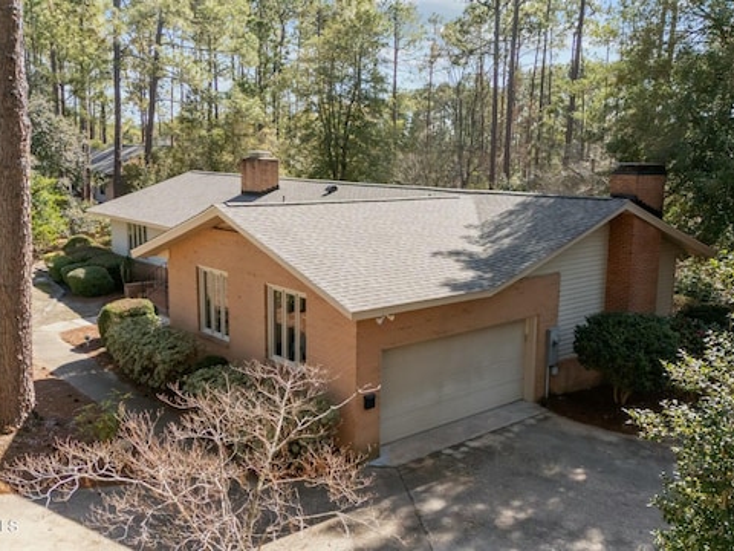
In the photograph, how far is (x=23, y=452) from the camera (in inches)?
422

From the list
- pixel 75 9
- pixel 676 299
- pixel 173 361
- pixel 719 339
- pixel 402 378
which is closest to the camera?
pixel 719 339

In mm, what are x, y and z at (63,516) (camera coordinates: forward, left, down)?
(8794, 4179, 3322)

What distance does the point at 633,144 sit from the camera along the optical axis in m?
20.8

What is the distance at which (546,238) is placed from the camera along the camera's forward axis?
13.2 meters

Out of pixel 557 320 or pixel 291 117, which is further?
pixel 291 117

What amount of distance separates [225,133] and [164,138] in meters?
11.2

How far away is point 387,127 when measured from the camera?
36.8m

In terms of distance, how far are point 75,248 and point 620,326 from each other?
24.3m

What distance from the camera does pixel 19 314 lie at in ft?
37.2

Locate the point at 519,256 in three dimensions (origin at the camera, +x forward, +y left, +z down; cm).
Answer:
(1248, -306, -38)

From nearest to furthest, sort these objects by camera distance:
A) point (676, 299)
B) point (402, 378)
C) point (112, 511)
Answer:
point (112, 511)
point (402, 378)
point (676, 299)

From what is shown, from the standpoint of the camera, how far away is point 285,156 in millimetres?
37236

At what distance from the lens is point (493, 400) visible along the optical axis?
41.7 feet

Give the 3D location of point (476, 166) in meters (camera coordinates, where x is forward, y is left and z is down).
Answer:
(43.25, -7.61, -7.59)

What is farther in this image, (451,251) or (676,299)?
(676,299)

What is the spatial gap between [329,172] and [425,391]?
2631 centimetres

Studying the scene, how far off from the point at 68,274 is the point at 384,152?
1860 cm

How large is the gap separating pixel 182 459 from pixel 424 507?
4075mm

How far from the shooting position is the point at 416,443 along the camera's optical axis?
1112 centimetres

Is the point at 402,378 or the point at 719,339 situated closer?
the point at 719,339

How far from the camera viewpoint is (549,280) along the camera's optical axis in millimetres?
13077

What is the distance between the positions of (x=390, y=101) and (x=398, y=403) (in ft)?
96.1
